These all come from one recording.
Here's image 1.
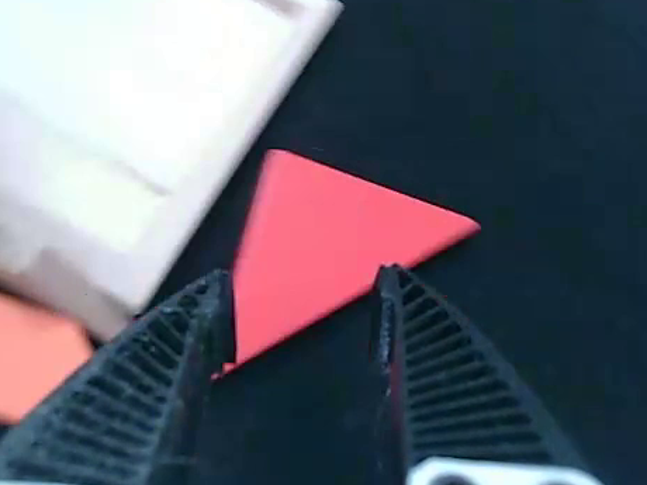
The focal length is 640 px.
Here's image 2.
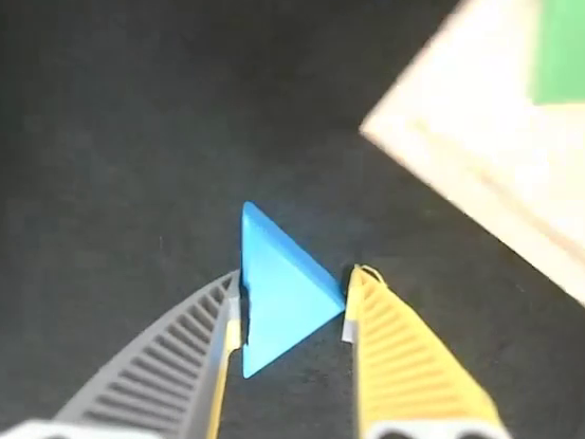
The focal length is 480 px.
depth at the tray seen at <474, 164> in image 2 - 15.8 cm.
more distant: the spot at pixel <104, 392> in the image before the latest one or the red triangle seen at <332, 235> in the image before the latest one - The red triangle seen at <332, 235> in the image before the latest one.
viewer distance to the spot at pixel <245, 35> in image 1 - 19.9 cm.
